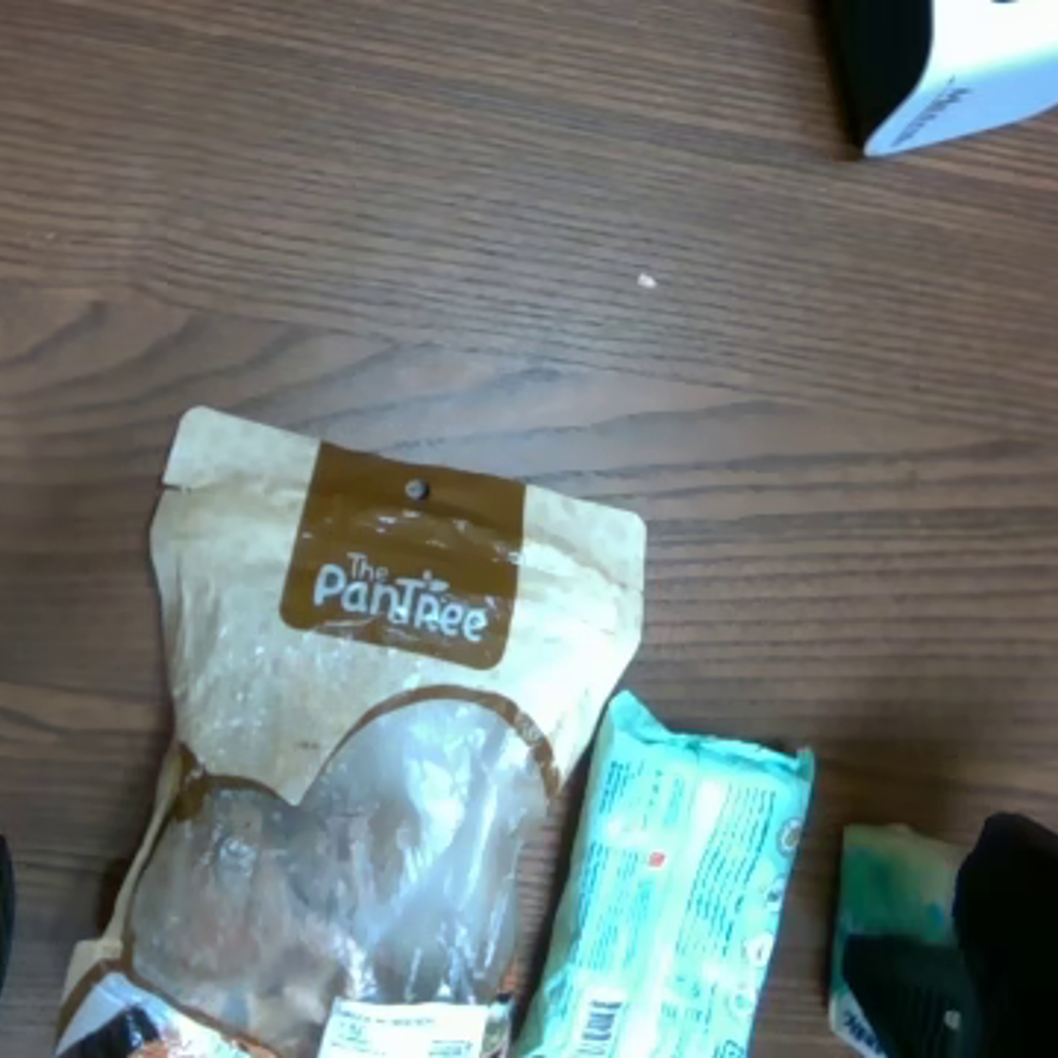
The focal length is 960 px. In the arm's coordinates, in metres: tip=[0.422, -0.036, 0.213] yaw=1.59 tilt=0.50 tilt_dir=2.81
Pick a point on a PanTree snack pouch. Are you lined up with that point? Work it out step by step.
PanTree snack pouch: at (407, 601)
Where the gripper would land: (331, 652)
Error right in the image ≈ 0.022 m
Error up in the image ≈ 0.015 m
Image right, in the arm's axes = (cos(yaw), sin(yaw)) = (cos(1.59), sin(1.59)) = (-0.019, 1.000)
Image up, in the arm's axes = (-sin(yaw), cos(yaw)) = (-1.000, -0.019)
Move = error right × image right + error up × image up = 0.022 × (-0.019, 1.000) + 0.015 × (-1.000, -0.019) = (-0.015, 0.022) m
Target = tip + move = (0.422, -0.036) + (-0.015, 0.022) = (0.407, -0.014) m
Length of the move = √((-0.015)² + 0.022²) = 0.027 m
Lined up (within 0.02 m)? 0.027 ≥ 0.02, so no
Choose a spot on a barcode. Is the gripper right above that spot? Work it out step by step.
Barcode: at (603, 1009)
Where the gripper would land: (331, 652)
Error right in the image ≈ 0.088 m
Error up in the image ≈ -0.116 m
Image right, in the arm's axes = (cos(yaw), sin(yaw)) = (cos(1.59), sin(1.59)) = (-0.019, 1.000)
Image up, in the arm's axes = (-sin(yaw), cos(yaw)) = (-1.000, -0.019)
Move = error right × image right + error up × image up = 0.088 × (-0.019, 1.000) + (-0.116) × (-1.000, -0.019) = (0.114, 0.090) m
Target = tip + move = (0.422, -0.036) + (0.114, 0.090) = (0.536, 0.054) m
Length of the move = √(0.114² + 0.090²) = 0.145 m
Lined up (within 0.02 m)? 0.145 ≥ 0.02, so no
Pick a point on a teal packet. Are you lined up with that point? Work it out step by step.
Teal packet: at (668, 915)
Where the gripper would land: (331, 652)
Error right in the image ≈ 0.109 m
Error up in the image ≈ -0.087 m
Image right, in the arm's axes = (cos(yaw), sin(yaw)) = (cos(1.59), sin(1.59)) = (-0.019, 1.000)
Image up, in the arm's axes = (-sin(yaw), cos(yaw)) = (-1.000, -0.019)
Move = error right × image right + error up × image up = 0.109 × (-0.019, 1.000) + (-0.087) × (-1.000, -0.019) = (0.085, 0.111) m
Target = tip + move = (0.422, -0.036) + (0.085, 0.111) = (0.507, 0.075) m
Length of the move = √(0.085² + 0.111²) = 0.140 m
Lined up (within 0.02 m)? 0.140 ≥ 0.02, so no
